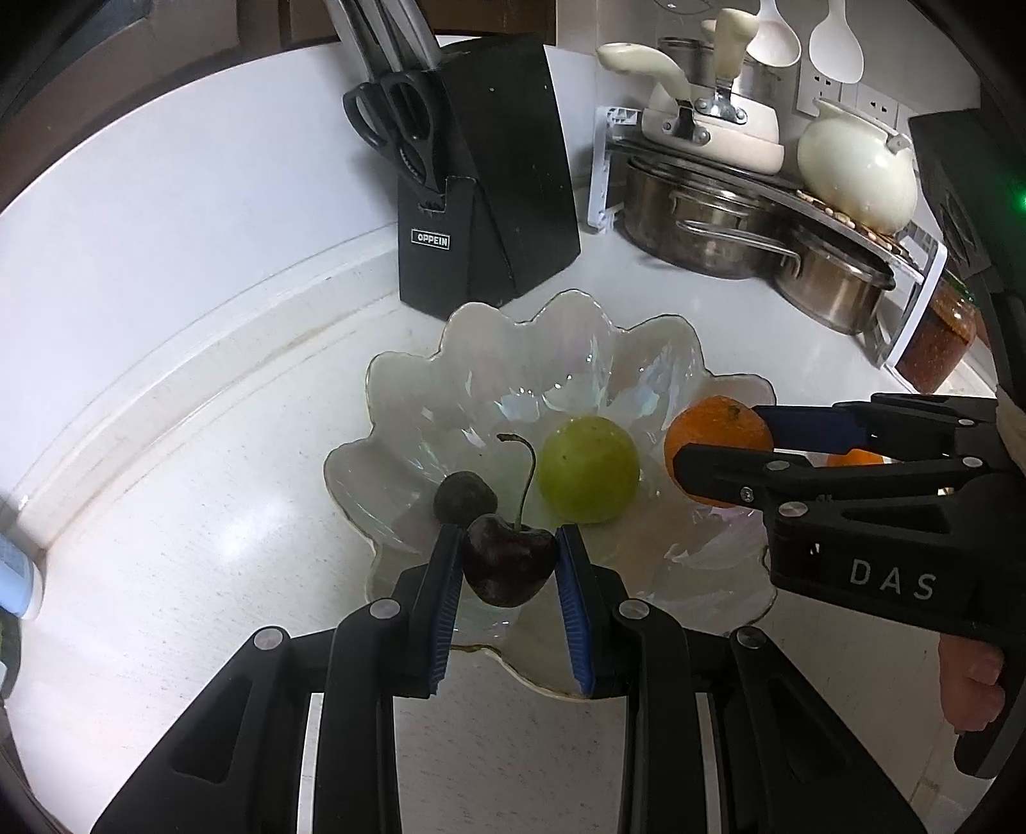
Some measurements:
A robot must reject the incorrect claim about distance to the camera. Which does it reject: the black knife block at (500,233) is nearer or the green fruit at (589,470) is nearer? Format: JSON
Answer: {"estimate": "the black knife block is nearer"}
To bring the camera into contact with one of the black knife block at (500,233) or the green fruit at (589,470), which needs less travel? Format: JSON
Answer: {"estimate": "the green fruit"}
